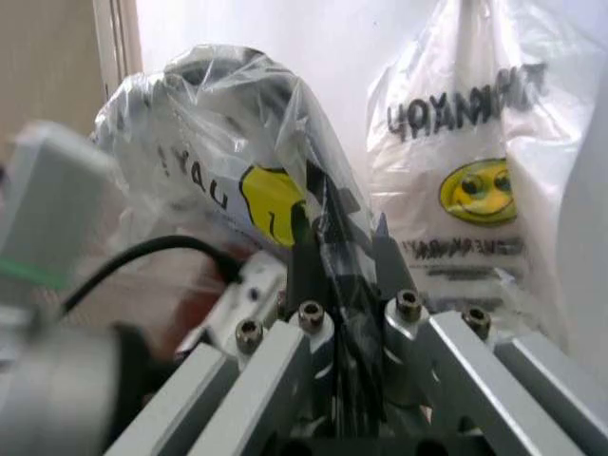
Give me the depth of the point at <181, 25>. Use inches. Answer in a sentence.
The camera is 29.7 inches from the point at <181, 25>.
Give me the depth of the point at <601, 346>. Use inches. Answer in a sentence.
The camera is 13.5 inches from the point at <601, 346>.
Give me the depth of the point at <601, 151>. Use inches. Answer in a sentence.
The camera is 12.8 inches from the point at <601, 151>.
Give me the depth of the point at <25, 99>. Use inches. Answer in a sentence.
The camera is 59.5 inches from the point at <25, 99>.
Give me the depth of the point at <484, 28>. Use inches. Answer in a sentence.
The camera is 14.1 inches from the point at <484, 28>.
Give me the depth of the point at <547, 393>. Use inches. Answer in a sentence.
The camera is 2.6 inches from the point at <547, 393>.
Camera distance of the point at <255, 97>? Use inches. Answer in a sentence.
It's about 5.6 inches away.
